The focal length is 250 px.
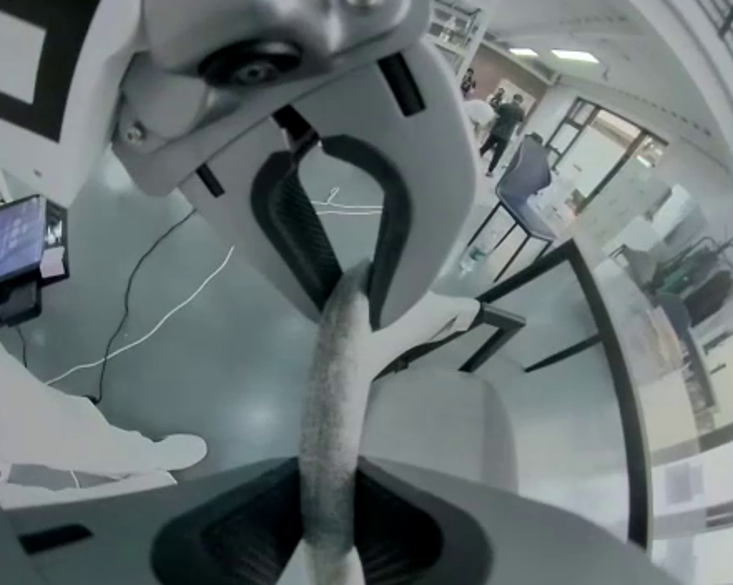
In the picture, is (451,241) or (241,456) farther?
(241,456)

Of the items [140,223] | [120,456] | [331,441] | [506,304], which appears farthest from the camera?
[506,304]

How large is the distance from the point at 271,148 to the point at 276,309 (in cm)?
100.1

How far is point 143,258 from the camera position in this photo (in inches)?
36.42

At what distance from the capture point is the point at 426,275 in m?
0.088

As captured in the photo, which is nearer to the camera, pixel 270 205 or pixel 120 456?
pixel 270 205

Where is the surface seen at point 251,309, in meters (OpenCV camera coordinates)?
(-0.469, 0.064, 0.957)

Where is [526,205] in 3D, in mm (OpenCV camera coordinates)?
(1122, -632, 1638)

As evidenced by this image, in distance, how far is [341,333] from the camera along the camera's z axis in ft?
0.265

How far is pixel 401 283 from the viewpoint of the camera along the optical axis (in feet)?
0.303

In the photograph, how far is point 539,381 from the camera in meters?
1.257

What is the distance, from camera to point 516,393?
1155 millimetres

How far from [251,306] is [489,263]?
5.266 ft

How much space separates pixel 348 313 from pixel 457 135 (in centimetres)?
6.1

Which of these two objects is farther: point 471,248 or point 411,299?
point 471,248

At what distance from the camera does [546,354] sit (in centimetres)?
140.2

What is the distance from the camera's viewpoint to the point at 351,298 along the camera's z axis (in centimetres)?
8.6

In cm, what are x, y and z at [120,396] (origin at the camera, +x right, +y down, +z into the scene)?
(-85.7, 33.9, 57.8)

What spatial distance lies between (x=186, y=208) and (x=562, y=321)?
2.637 m

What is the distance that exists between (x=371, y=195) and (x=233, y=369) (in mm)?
1539

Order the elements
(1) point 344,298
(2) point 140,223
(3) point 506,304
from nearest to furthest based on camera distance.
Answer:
(1) point 344,298, (2) point 140,223, (3) point 506,304

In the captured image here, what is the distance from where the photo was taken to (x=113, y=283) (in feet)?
2.637

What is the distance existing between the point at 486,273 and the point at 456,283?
0.333 metres
